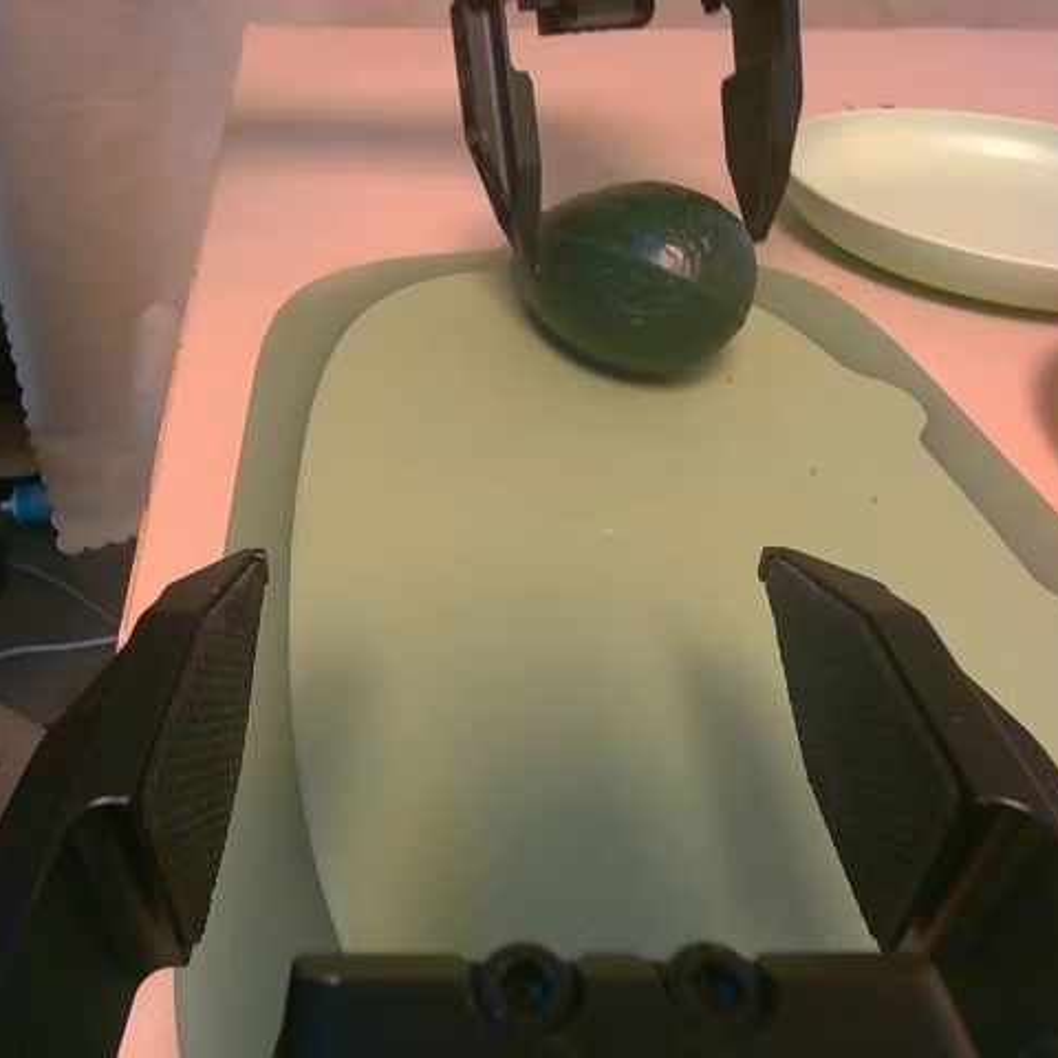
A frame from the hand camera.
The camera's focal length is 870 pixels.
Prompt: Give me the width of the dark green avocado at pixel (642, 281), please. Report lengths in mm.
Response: 72 millimeters.

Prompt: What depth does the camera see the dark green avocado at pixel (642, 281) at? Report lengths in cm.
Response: 26.8 centimeters.

